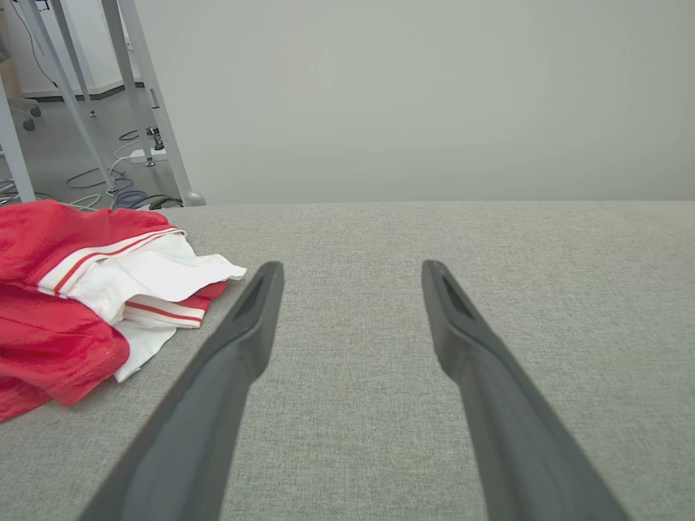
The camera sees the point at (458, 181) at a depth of 68.1 centimeters.
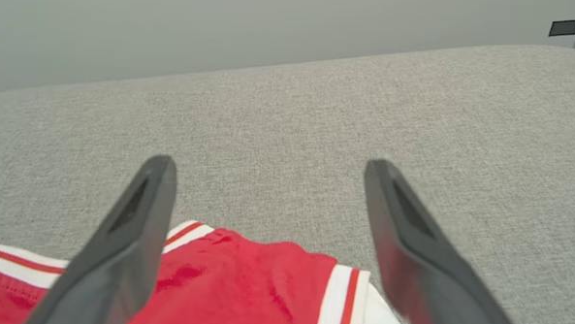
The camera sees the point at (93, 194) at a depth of 27.5 centimeters.
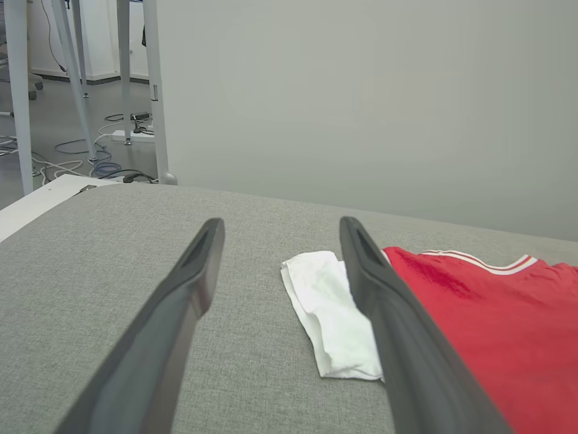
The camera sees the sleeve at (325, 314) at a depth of 25.9 centimeters.
